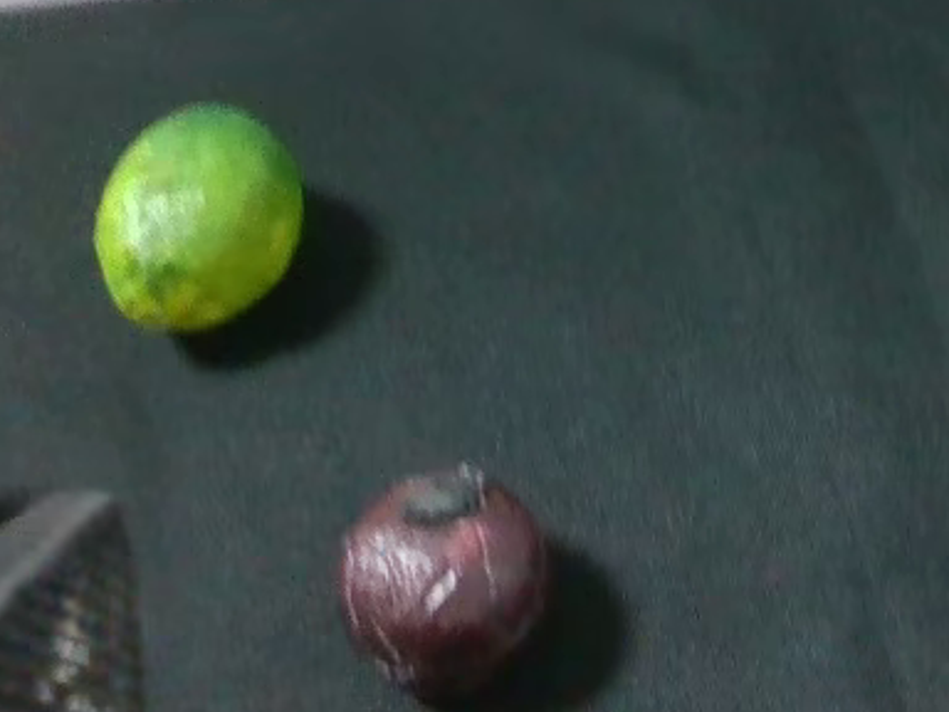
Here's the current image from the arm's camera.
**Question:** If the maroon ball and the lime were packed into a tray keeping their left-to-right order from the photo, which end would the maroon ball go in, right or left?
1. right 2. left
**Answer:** 1. right

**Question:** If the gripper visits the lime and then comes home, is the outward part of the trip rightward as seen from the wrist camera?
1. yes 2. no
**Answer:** 2. no

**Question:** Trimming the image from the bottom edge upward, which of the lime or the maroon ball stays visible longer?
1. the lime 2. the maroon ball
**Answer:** 1. the lime

